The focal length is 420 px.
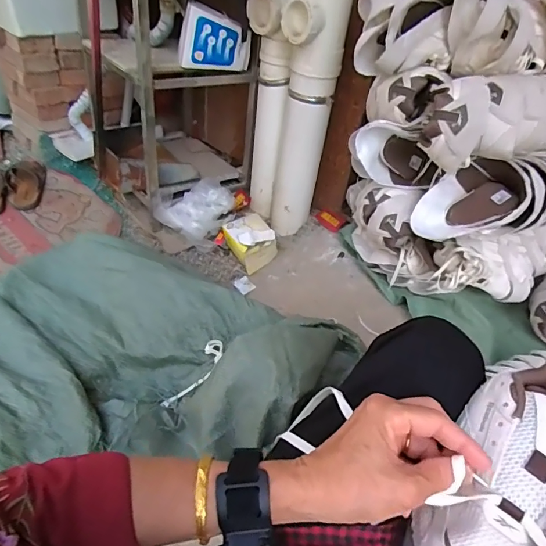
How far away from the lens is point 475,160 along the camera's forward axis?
0.82 meters

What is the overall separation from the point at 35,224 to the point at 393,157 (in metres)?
1.04

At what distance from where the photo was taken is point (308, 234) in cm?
119.7

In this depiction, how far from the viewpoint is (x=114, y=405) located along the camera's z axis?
0.69m

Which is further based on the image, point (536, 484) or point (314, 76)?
point (314, 76)

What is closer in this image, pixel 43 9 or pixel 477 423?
pixel 477 423

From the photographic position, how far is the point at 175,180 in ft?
4.03

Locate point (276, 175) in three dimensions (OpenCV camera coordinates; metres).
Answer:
(0.009, -0.277, 1.184)

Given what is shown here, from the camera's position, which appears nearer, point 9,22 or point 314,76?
point 314,76

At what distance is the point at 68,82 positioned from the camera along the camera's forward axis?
1392 millimetres

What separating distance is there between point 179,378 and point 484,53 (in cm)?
78.2

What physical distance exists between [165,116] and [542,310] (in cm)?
130.5

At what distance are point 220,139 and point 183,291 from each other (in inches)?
33.69

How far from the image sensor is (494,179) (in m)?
0.83

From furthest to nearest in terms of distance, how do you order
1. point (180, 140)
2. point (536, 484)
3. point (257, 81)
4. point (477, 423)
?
1. point (180, 140)
2. point (257, 81)
3. point (477, 423)
4. point (536, 484)

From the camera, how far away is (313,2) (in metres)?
0.82

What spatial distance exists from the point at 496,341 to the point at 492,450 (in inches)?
26.10

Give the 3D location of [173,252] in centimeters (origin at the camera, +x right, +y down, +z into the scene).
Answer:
(-28.0, -5.6, 117.6)

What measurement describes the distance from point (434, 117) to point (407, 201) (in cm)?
20.0

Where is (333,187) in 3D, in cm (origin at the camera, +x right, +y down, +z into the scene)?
(17.2, -24.5, 119.6)

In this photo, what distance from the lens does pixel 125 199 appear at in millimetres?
1332

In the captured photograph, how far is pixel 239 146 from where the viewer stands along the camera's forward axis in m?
1.48

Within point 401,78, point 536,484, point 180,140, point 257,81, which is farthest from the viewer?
point 180,140
